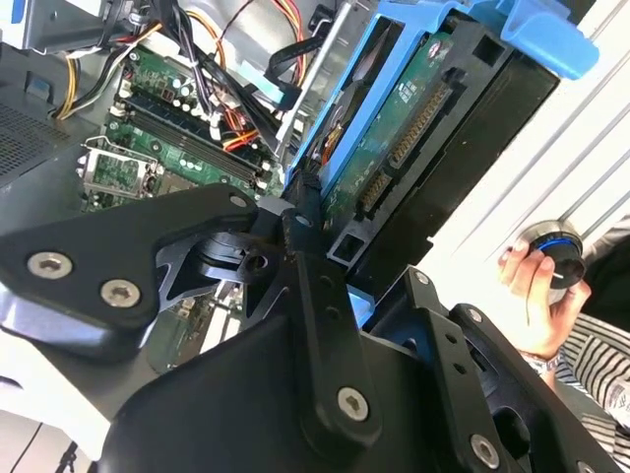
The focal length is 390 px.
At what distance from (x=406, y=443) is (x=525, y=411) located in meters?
0.042

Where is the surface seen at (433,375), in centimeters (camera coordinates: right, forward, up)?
(2.5, 8.0, -2.9)

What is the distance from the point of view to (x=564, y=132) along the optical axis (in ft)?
1.291

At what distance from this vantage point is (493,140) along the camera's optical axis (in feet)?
0.329

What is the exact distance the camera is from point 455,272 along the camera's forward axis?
487 mm

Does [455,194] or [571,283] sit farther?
[571,283]

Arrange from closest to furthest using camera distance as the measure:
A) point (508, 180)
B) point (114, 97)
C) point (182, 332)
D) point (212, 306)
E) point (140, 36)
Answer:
1. point (140, 36)
2. point (114, 97)
3. point (508, 180)
4. point (182, 332)
5. point (212, 306)

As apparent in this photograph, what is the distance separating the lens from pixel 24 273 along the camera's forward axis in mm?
60

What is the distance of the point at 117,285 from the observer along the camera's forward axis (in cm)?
6.7

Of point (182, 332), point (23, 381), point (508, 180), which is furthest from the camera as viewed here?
point (182, 332)

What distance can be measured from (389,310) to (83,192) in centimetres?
42.2

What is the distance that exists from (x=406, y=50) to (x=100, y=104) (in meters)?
0.359

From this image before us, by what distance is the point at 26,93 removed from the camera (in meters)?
0.377

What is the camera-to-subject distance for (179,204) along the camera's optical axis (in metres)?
0.096

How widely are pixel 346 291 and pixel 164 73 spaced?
345 millimetres

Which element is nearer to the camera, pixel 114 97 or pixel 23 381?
pixel 23 381

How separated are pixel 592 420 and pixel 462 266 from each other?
40.2 centimetres

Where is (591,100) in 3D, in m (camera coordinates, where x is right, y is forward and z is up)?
(0.271, 0.376, 0.131)

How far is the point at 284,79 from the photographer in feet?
1.192

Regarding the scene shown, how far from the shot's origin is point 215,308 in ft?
1.648

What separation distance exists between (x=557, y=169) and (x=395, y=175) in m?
0.388

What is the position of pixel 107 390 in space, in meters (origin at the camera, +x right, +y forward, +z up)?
(-0.032, 0.060, -0.024)

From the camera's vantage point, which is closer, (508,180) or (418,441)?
(418,441)
